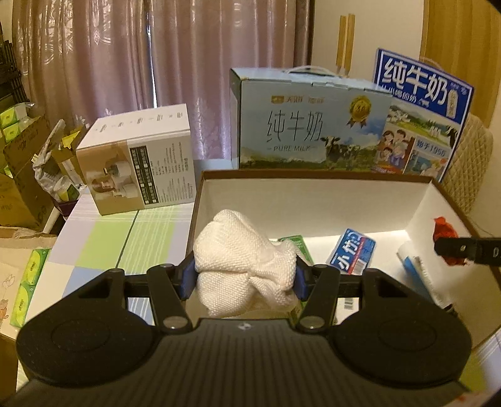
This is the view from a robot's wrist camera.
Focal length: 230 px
(1) If the printed cardboard box near (134, 157) were pushed a little toward the left edge of the frame, would it get farther from the centre?
Solution: yes
(2) Would tapping the printed cardboard box near (134, 157) from the right move it closer to the middle of the image?
Solution: no
(3) If only a small patch of counter is free, is the white cloth near (247, 271) the worse one to put there rather than the printed cardboard box near (134, 157)?
Solution: no
